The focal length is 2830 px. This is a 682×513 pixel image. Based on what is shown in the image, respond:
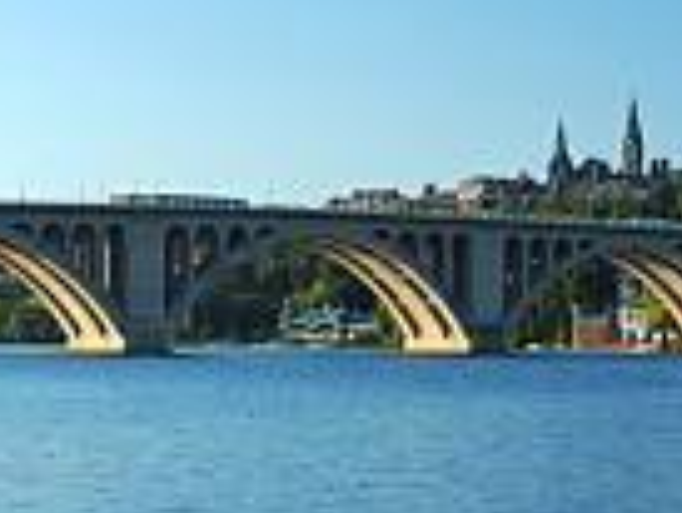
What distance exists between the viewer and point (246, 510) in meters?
48.6

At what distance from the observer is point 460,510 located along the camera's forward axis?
48.8m

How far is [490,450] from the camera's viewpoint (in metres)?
68.4

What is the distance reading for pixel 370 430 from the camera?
78754mm

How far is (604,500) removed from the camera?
2021 inches

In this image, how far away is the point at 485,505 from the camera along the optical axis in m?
50.0

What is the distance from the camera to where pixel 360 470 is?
60.0 m

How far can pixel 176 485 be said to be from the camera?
5499 cm

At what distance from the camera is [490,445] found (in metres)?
70.7
